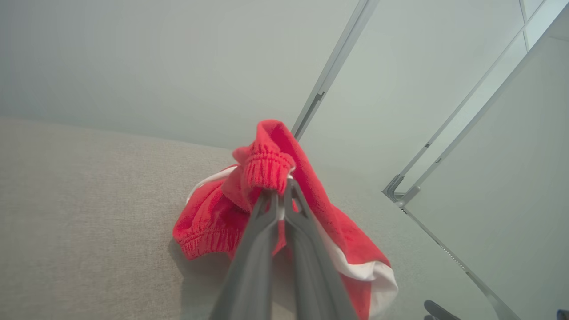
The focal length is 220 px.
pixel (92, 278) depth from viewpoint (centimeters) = 15
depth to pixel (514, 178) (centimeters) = 97
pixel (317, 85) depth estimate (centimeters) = 74
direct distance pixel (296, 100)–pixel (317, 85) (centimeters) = 9
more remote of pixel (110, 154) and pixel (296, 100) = pixel (296, 100)
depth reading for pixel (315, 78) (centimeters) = 73
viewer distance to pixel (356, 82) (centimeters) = 81
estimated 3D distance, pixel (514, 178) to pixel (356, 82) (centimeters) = 90
